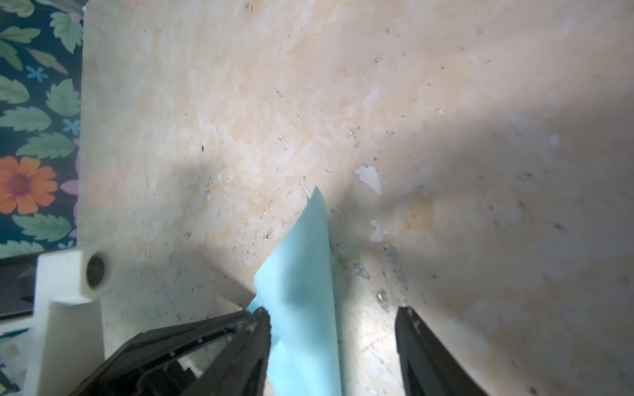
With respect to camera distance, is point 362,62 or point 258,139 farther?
point 258,139

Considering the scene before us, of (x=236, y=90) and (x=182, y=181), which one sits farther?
(x=182, y=181)

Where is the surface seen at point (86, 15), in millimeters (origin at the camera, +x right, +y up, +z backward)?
(-549, 379, -506)

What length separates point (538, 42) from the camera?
0.296 feet

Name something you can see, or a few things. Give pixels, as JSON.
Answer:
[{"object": "paper", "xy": [301, 291]}]

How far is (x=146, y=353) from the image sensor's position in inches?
5.07

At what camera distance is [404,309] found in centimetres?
9.4

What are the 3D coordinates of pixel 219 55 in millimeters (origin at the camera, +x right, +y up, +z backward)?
(-103, 124, -213)

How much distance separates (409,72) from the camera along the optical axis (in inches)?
4.59

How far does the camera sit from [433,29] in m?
0.111

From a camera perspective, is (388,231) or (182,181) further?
(182,181)

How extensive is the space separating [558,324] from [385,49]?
0.458ft

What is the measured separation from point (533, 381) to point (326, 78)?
6.75 inches

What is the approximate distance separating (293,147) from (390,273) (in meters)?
0.099

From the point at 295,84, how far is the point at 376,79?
0.201 ft

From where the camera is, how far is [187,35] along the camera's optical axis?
0.819 ft

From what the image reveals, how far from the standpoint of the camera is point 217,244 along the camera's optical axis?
0.670 ft

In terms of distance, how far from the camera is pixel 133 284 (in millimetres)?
312
